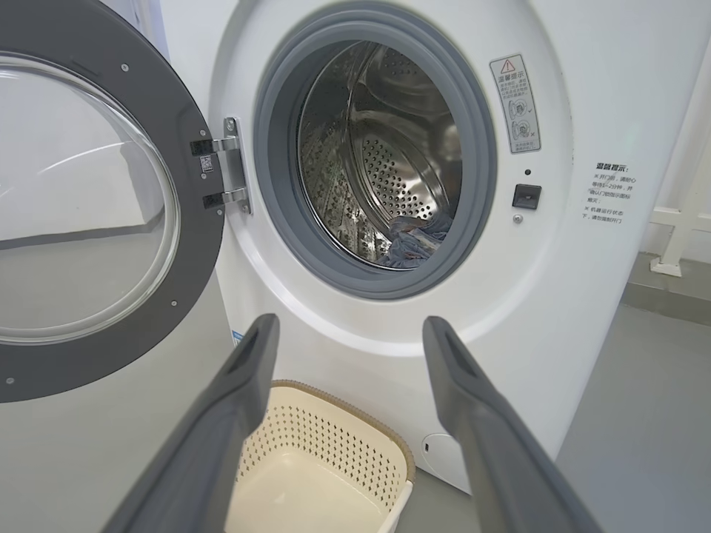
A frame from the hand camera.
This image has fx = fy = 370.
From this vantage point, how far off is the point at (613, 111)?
About 26.8 cm from the camera.
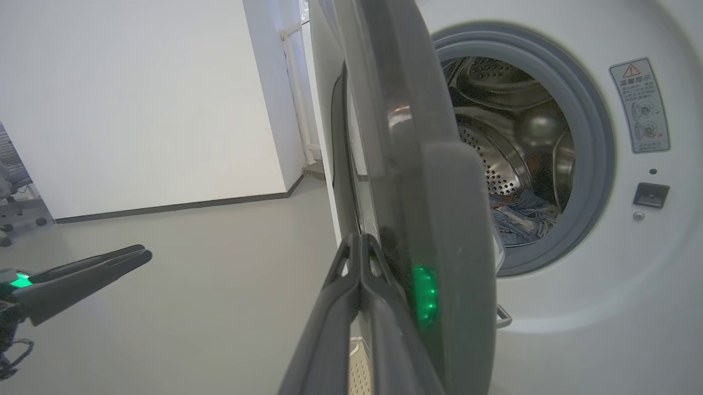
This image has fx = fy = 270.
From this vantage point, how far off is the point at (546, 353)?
About 34.2 cm from the camera.
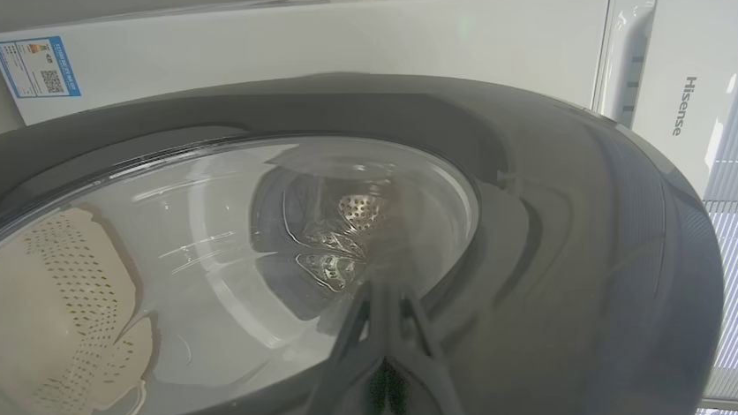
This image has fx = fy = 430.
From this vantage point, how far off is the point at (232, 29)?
About 43.9 cm from the camera.
